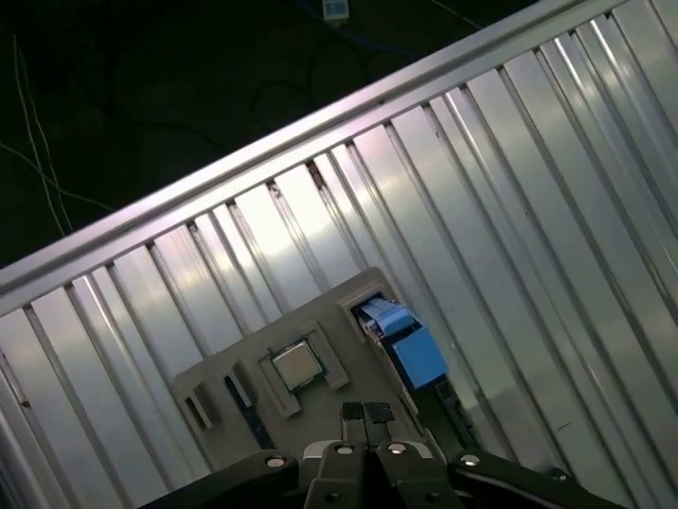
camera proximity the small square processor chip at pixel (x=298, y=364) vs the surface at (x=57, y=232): The small square processor chip at pixel (x=298, y=364)
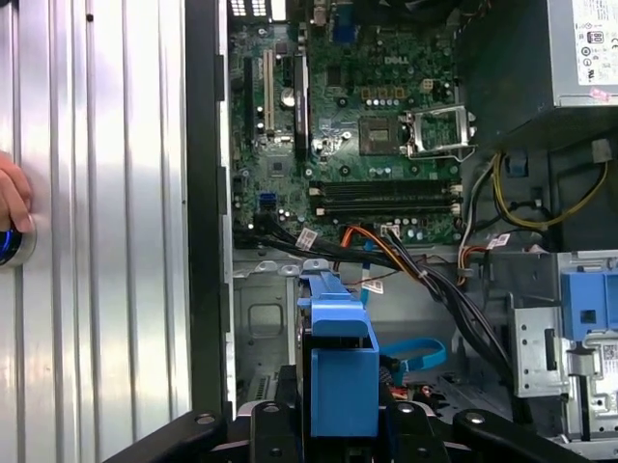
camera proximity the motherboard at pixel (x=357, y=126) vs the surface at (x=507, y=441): The surface at (x=507, y=441)
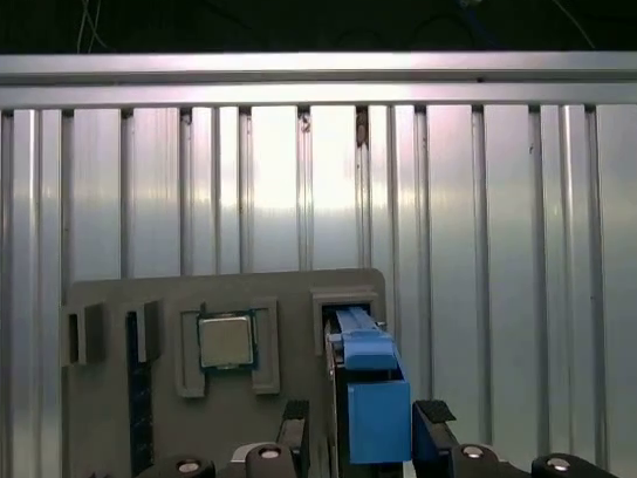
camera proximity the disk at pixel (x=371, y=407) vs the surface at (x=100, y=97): The disk at pixel (x=371, y=407)
